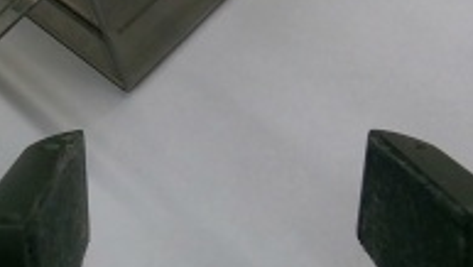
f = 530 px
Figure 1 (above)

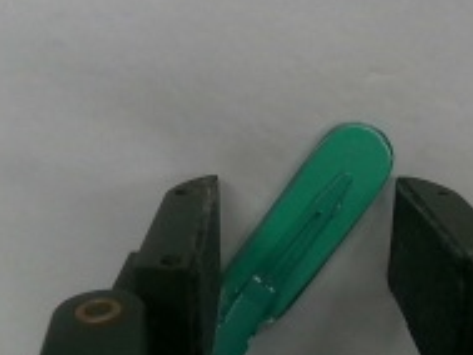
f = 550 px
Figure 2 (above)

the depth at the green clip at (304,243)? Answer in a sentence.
The green clip at (304,243) is at a depth of 10.6 centimetres.
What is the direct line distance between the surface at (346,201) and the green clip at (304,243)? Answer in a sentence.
As the crow flies, the surface at (346,201) to the green clip at (304,243) is 1.2 centimetres.
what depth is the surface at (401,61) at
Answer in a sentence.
The camera is separated from the surface at (401,61) by 10.4 centimetres.
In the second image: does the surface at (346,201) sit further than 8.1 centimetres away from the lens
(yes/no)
Yes.
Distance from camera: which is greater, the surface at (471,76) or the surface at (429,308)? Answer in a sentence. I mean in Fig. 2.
Between the surface at (471,76) and the surface at (429,308), the greater distance from the camera belongs to the surface at (471,76).
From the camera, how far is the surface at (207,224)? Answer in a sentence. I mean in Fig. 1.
The surface at (207,224) is at a depth of 18.6 centimetres.
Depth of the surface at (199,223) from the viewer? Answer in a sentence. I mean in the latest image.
The scene depth at the surface at (199,223) is 7.8 centimetres.
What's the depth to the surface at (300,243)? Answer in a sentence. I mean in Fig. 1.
The range from the camera to the surface at (300,243) is 18.2 centimetres.
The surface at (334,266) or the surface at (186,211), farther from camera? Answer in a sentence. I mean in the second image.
Of the surface at (334,266) and the surface at (186,211), the one sitting further away is the surface at (334,266).
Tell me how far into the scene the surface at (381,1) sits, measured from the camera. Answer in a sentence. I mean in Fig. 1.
The picture puts the surface at (381,1) at a depth of 22.8 centimetres.
